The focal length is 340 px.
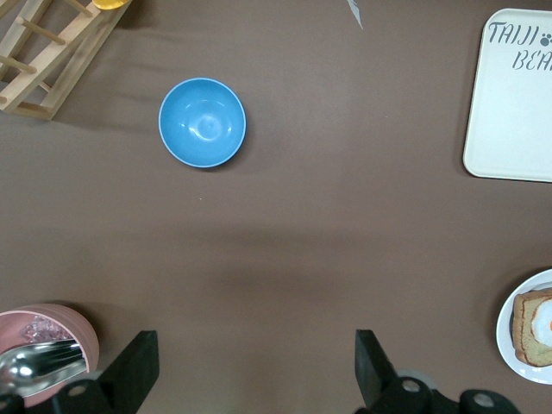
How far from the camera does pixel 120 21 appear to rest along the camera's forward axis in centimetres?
53.5

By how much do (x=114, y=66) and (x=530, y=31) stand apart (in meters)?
0.67

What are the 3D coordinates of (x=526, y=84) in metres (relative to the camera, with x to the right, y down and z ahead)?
(0.405, -0.206, 0.542)

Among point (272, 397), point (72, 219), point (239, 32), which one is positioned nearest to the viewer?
point (239, 32)

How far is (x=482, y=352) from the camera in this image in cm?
62.1

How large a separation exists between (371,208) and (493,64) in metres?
0.30

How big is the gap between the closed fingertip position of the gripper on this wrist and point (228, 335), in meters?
0.49

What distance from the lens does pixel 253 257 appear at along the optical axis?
1.956ft

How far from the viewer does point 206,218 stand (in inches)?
23.07

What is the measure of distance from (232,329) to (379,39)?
1.845 ft

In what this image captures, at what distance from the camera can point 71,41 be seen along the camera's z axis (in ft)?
1.59

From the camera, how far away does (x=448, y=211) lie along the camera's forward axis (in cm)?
58.0

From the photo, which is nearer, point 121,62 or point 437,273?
point 121,62

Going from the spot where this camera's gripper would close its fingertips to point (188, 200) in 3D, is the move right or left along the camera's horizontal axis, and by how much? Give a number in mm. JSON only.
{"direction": "left", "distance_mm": 147}

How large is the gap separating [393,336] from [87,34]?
2.370ft

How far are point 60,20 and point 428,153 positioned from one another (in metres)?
0.64

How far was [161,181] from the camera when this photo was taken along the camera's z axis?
0.58m

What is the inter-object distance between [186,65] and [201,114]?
0.09 meters

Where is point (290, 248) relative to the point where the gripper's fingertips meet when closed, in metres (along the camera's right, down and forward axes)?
(0.031, 0.005, 0.429)

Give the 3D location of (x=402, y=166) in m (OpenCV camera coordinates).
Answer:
(0.211, -0.075, 0.569)

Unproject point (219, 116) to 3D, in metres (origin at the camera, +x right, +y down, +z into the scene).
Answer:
(-0.096, -0.153, 0.543)

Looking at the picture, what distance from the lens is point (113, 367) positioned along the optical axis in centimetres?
11.7

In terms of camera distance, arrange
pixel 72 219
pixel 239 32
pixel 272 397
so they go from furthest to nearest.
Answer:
pixel 272 397, pixel 72 219, pixel 239 32

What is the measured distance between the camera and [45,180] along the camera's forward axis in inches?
22.72

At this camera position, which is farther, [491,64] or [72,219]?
[72,219]

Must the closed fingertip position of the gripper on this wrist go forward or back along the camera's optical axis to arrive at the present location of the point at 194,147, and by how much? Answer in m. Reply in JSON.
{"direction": "forward", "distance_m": 0.382}

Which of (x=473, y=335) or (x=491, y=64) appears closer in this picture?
(x=491, y=64)
